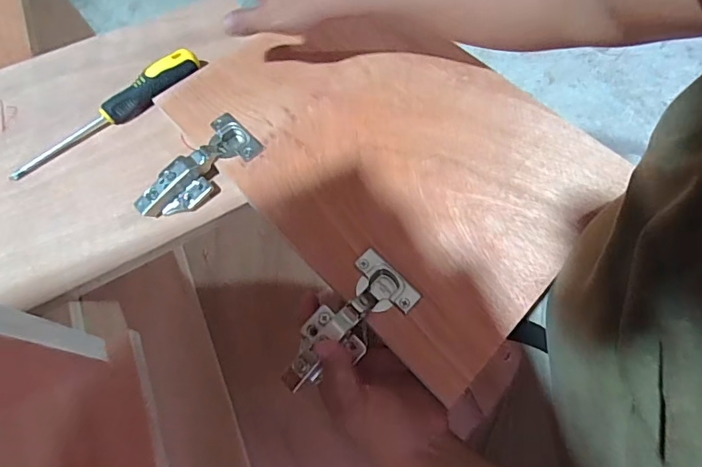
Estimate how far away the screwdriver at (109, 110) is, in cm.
47.2
